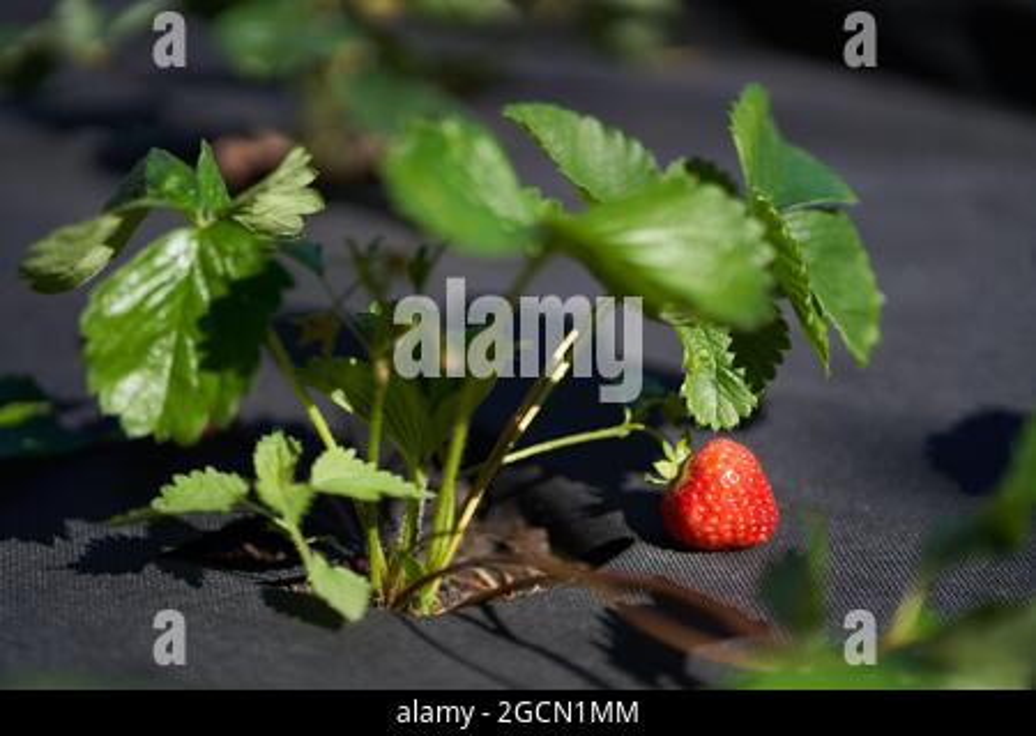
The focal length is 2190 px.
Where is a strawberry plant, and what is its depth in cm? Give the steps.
Pixel: (424, 424)
Edge pixels: (93, 376), (859, 244)
Size in pixels = √((859 - 93)² + (376 - 244)²) = 777 px
True size ≈ 18.6 cm
Distance = focal length · true size / size in pixels = 2190 · 18.6 / 777 = 52.4 cm
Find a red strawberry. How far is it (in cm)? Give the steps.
Pixel: (721, 500)
Edge pixels: (666, 527), (765, 477)
Size in pixels = √((765 - 666)² + (527 - 477)²) = 111 px
True size ≈ 3.0 cm
Distance = focal length · true size / size in pixels = 2190 · 3.0 / 111 = 59.2 cm
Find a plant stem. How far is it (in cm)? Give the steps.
Pixel: (507, 447)
Edge pixels: (422, 596), (576, 327)
Size in pixels = √((576 - 422)² + (596 - 327)²) = 310 px
True size ≈ 8.0 cm
Distance = focal length · true size / size in pixels = 2190 · 8.0 / 310 = 56.5 cm
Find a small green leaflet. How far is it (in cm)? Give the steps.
Pixel: (176, 332)
Edge pixels: (127, 433), (231, 224)
Size in pixels = √((231 - 127)² + (433 - 224)²) = 233 px
True size ≈ 5.4 cm
Distance = focal length · true size / size in pixels = 2190 · 5.4 / 233 = 50.8 cm
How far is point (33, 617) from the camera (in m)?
0.553
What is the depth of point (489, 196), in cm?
48.4
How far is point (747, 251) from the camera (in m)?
0.479
